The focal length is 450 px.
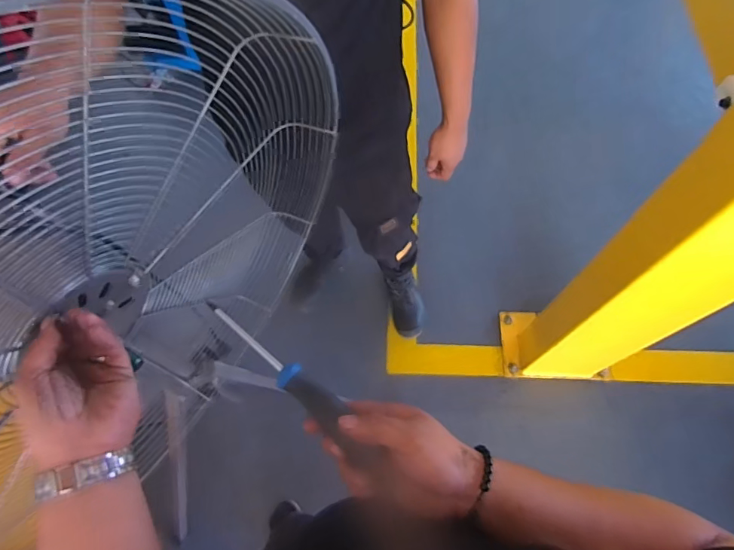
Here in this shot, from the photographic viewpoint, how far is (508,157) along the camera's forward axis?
6.388 feet

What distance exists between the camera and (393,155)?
0.89 metres

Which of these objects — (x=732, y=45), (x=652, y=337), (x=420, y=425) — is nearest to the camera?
(x=420, y=425)

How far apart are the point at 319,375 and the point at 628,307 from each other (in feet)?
3.37

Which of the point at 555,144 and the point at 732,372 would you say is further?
the point at 555,144

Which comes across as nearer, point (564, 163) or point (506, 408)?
point (506, 408)

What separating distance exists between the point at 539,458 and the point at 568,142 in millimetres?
1258

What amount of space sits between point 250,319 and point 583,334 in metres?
1.11

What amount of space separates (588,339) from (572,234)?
417mm

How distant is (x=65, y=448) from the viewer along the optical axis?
345 mm

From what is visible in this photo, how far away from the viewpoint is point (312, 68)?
1.544 feet

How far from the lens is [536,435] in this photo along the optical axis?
1.55 metres

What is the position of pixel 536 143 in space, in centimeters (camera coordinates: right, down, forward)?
(73.0, -56.5, 194.9)

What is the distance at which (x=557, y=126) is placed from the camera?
1996mm

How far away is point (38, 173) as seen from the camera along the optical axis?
1.625ft

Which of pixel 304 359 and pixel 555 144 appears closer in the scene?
pixel 304 359

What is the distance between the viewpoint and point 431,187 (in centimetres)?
178.4

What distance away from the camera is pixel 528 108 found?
6.977 feet

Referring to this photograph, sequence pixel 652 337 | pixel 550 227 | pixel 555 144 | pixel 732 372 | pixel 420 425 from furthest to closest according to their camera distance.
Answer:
pixel 555 144, pixel 550 227, pixel 732 372, pixel 652 337, pixel 420 425

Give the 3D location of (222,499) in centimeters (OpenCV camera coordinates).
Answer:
(-42.9, 66.8, 134.8)

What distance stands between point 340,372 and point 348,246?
467 millimetres

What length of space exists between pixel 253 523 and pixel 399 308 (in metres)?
0.80

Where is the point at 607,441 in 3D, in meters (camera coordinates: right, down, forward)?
(0.795, 0.549, 1.498)
